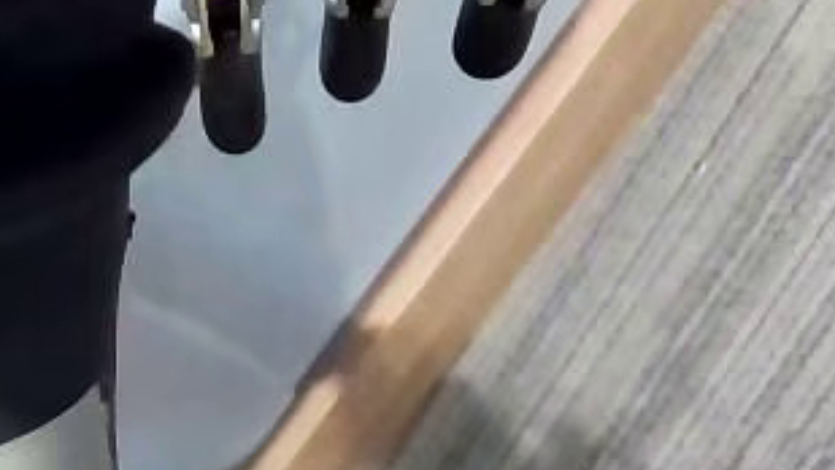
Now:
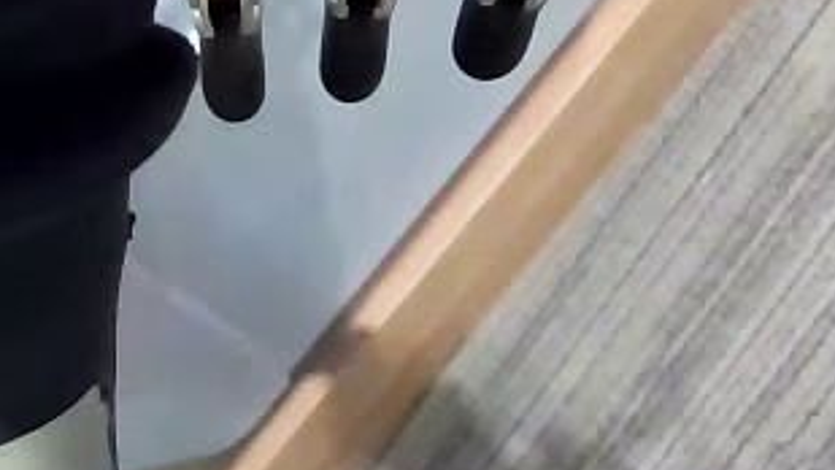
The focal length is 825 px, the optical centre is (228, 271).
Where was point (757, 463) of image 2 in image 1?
[769, 452]
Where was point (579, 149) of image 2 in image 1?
[575, 146]
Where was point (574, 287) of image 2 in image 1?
[576, 283]
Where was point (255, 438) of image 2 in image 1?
[264, 453]
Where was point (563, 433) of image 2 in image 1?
[572, 430]
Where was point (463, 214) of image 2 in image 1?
[462, 218]
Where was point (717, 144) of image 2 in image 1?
[712, 133]
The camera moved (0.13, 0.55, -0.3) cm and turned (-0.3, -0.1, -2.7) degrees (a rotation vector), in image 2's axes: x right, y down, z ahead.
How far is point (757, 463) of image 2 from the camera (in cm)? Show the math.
Same point in image 1: (769, 452)
Lens distortion: small
Without the rotation = (769, 452) rotated by (0.3, 0.1, 2.7) degrees = (761, 473)
Parallax in y = 473 − 463 = 10 px
Pixels from centre = 473 − 271 = 202 px
Depth = (focal length × move down − pixels from centre × move ahead) ÷ parallax = (825 × 0.55 − 202 × (-0.3)) ÷ 10 = (453.75 − (-60.6)) ÷ 10 = 514.35 ÷ 10 = 51.4 cm
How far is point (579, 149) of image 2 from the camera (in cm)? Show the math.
Same point in image 1: (575, 146)
Lens distortion: small
Without the rotation = (575, 146) rotated by (0.3, 0.1, 2.7) degrees = (583, 158)
Parallax in y = 158 − 149 = 9 px, too small to triangulate
Estimated depth ≈ 50.0 cm
